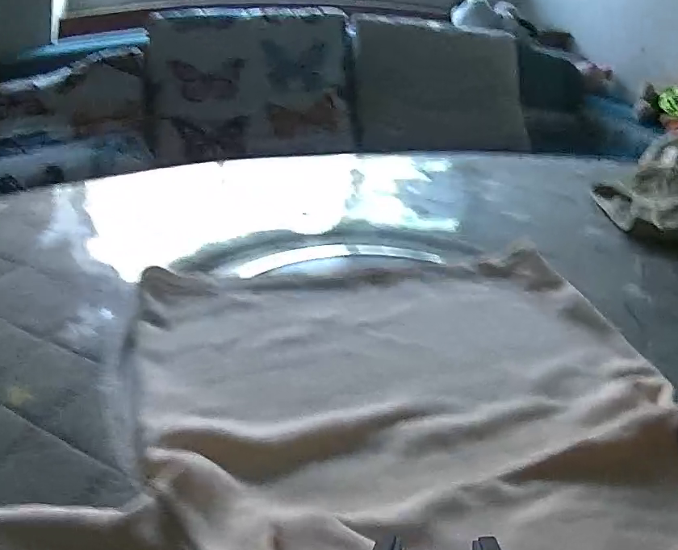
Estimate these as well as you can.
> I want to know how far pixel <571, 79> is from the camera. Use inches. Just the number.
86.6
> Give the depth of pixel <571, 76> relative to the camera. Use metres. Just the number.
2.198
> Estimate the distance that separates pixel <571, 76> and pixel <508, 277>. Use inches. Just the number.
82.9
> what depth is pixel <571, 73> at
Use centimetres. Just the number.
219.4
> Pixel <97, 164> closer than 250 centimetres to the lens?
yep
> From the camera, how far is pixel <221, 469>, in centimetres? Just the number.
24.2
